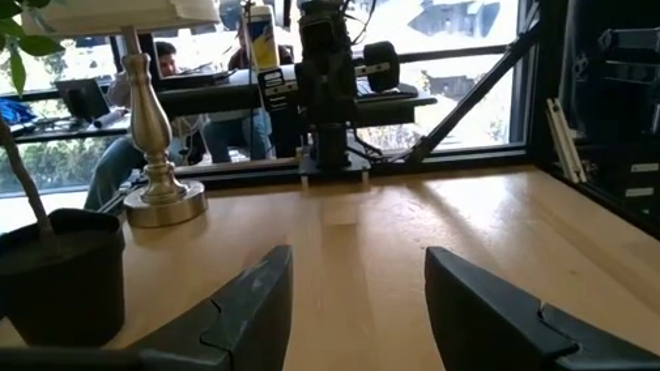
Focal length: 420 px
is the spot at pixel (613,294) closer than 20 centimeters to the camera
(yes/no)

No

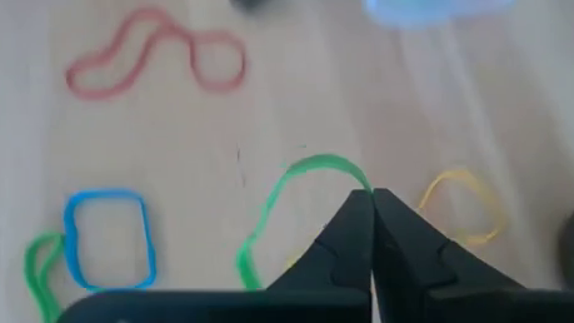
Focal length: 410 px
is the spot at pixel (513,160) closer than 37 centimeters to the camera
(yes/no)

Yes

